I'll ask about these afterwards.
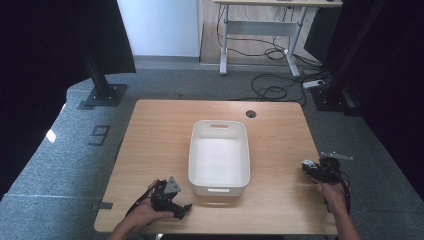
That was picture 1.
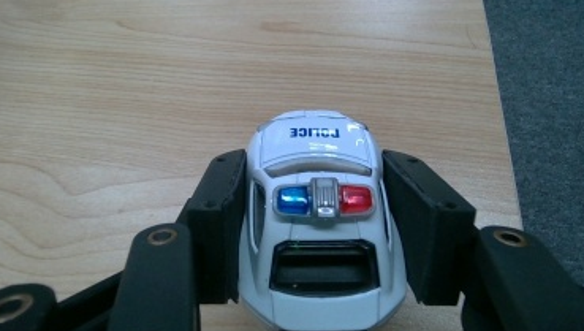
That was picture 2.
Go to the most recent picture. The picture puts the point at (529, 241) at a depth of 0.067 m.
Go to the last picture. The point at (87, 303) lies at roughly 0.062 m from the camera.
